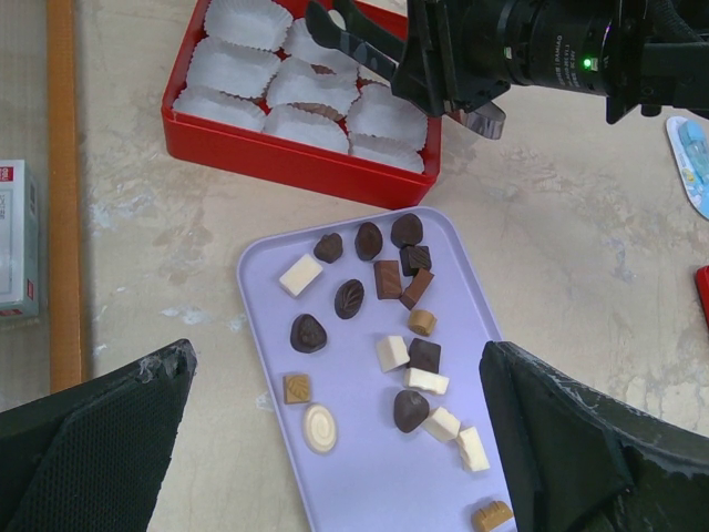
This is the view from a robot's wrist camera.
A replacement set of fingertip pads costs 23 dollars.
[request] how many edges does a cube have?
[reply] 12 edges
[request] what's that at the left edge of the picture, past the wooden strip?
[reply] It's a pale box with red markings, partly cut off by the frame.
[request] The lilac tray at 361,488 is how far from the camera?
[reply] It's roughly 375 millimetres from the lens.
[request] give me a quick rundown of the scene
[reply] Assorted chocolates are spread over a tray on a worn, pale surface, below a box holding paper liners. A second robot arm reaches in over the box, and dark gripper fingers show at the bottom of the view.
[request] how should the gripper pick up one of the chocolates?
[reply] Grip it lightly by the sides so it doesn't get crushed or marked.
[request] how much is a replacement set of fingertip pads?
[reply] 23 dollars
